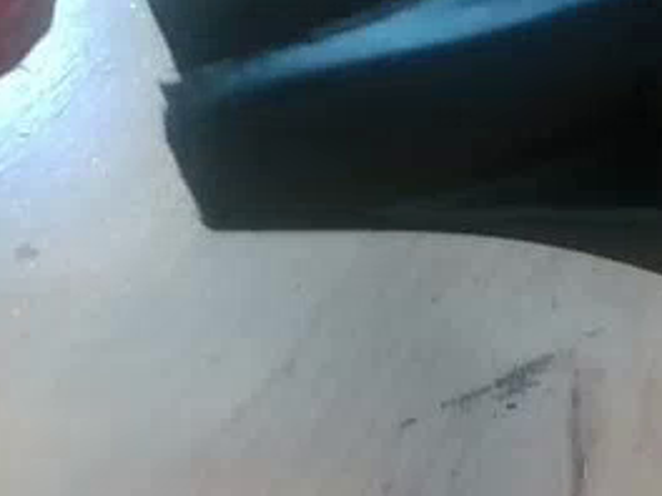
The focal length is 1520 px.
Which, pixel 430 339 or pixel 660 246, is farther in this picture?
pixel 430 339

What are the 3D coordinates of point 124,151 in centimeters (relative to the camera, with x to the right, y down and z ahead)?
(-5.4, -2.5, 41.3)

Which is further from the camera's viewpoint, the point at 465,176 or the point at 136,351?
the point at 136,351

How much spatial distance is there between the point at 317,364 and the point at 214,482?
43 mm

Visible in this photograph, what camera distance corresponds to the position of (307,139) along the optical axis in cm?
19.9

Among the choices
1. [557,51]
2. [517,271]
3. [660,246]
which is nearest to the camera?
[557,51]

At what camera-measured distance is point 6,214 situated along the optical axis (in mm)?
390

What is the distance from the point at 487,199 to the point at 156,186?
0.22 metres

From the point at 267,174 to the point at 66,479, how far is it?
14.9cm

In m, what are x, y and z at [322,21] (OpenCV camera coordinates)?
(-0.001, -0.032, 0.220)

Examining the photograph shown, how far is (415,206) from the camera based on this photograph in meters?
0.20

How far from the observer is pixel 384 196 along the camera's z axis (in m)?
0.20

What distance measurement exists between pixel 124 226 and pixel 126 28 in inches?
3.32

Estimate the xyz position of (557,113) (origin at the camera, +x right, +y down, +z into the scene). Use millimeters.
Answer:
(28, -17, 188)

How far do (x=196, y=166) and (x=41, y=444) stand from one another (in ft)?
0.49

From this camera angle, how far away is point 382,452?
1.142 ft

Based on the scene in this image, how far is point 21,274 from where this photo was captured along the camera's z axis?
37.6cm

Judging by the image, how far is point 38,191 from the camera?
397mm

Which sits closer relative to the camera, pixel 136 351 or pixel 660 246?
pixel 660 246

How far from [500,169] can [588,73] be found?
0.02 meters

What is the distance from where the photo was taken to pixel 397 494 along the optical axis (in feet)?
1.11

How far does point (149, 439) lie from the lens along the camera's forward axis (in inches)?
13.50

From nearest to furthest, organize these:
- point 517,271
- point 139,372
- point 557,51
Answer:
point 557,51
point 139,372
point 517,271
